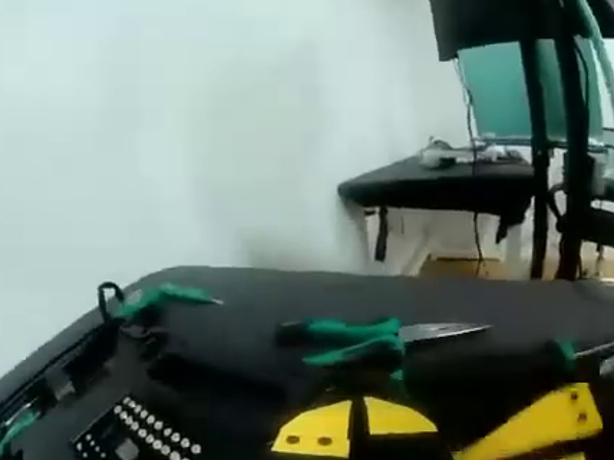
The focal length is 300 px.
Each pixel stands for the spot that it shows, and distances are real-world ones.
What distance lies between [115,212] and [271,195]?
404 mm

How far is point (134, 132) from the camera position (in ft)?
1.50

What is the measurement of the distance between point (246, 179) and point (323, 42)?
24.86 inches

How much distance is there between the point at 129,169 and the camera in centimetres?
45.6

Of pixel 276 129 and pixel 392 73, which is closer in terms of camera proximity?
pixel 276 129

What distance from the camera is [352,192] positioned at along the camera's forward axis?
1.02 m

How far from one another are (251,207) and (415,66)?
159.3 cm

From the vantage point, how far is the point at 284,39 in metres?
0.78

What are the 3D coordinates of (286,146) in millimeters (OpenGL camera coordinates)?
(-60, 225, -803)

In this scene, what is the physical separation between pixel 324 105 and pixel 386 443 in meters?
1.00

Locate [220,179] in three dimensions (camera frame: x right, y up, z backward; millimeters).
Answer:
(-188, 110, -631)

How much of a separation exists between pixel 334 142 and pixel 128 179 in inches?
27.27

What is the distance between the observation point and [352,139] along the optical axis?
1078 mm

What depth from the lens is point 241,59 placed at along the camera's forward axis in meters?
0.66

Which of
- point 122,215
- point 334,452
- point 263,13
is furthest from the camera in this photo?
point 263,13

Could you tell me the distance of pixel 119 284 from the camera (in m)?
0.44

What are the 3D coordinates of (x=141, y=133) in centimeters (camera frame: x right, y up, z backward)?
(-30.1, 17.8, -46.9)

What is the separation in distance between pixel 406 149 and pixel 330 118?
68.4cm

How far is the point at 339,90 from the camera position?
1010mm

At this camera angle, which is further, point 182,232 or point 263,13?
point 263,13

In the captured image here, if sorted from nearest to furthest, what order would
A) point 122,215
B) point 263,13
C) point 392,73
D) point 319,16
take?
point 122,215
point 263,13
point 319,16
point 392,73

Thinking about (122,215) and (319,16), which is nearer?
(122,215)

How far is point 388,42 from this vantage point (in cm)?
137.7
